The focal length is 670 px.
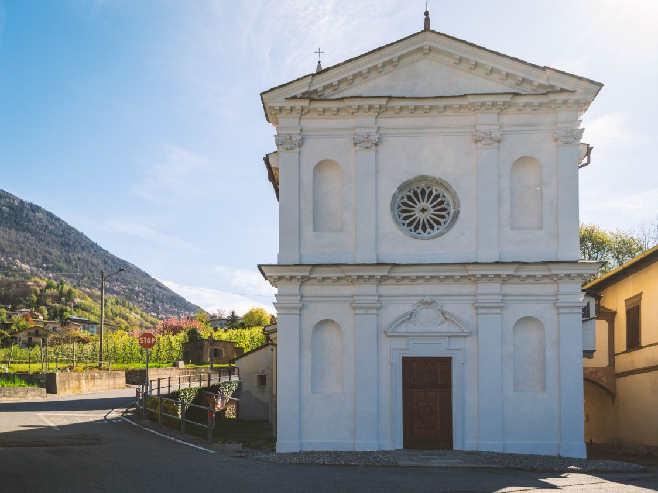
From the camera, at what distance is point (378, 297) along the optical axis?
1852cm

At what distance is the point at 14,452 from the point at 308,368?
296 inches

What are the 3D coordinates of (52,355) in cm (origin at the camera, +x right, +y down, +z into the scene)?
(-2200, 871, 5340)

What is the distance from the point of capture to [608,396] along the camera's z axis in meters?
27.1

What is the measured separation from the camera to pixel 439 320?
1850 cm

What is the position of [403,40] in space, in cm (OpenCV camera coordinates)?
(214, -592, 1918)

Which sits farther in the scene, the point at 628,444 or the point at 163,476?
the point at 628,444

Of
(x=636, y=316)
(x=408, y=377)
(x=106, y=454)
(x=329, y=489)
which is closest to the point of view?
(x=329, y=489)

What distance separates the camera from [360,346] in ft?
60.3

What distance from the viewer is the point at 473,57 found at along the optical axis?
19.1 metres

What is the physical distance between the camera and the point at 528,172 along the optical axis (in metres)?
19.3

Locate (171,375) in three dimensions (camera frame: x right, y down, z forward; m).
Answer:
(-10.29, 8.47, 43.88)

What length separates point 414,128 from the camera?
19.3 m

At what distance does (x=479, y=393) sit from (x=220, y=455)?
278 inches

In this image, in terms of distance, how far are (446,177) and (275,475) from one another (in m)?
9.85

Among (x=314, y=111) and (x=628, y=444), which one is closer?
(x=314, y=111)

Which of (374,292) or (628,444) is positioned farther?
(628,444)

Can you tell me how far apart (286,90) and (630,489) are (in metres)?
13.2

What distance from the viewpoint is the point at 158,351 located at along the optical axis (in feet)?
228

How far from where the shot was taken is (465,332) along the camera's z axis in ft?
60.2

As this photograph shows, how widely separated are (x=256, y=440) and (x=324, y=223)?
714 centimetres

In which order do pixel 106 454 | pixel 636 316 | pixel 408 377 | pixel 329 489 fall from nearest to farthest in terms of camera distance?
pixel 329 489
pixel 106 454
pixel 408 377
pixel 636 316

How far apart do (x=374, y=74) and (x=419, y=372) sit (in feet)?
28.3
